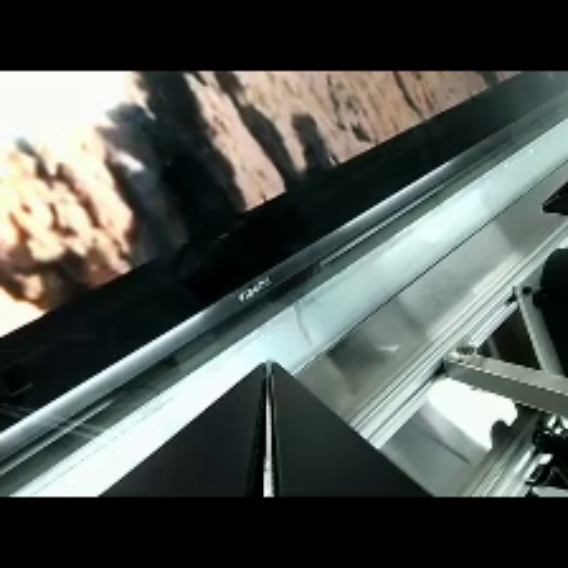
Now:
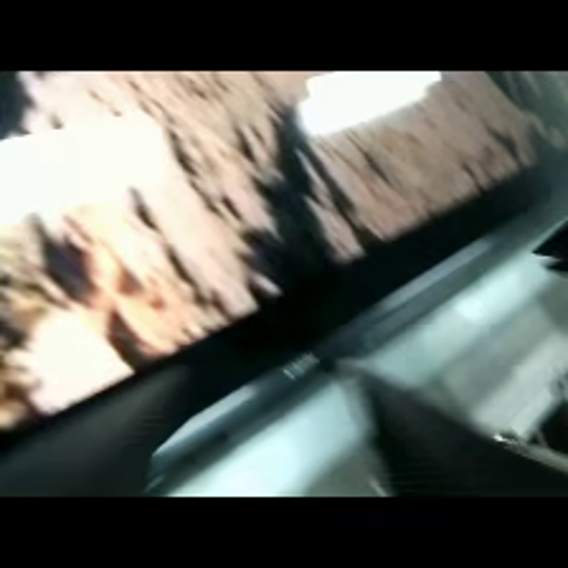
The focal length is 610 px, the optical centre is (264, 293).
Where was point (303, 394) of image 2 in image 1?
[255, 317]
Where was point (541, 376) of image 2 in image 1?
[496, 288]
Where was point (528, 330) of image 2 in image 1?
[484, 243]
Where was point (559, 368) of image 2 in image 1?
[514, 280]
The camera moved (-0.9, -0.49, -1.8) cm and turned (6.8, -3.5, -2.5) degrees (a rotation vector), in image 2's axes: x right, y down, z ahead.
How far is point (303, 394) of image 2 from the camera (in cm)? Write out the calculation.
In image 1: (255, 317)
Lens distortion: small
Without the rotation = (255, 317) rotated by (-6.8, 3.5, 2.5) degrees = (290, 391)
Disparity in x = 290 - 303 = -13 px
Pixels from centre = 290 - 264 = 26 px
Depth = (focal length × move right - pixels from centre × move ahead) / disparity = (610 × (-0.9) - 26 × (-1.8)) / (-13) = (-549 - (-46.8)) / (-13) = -502.2 / (-13) = 38.6 cm
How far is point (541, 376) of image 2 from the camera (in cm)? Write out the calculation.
In image 1: (496, 288)
Lens distortion: small
Without the rotation = (496, 288) rotated by (-6.8, 3.5, 2.5) degrees = (540, 373)
Disparity in y = 373 - 376 = -3 px, too small to triangulate
Estimated depth ≈ 52.4 cm
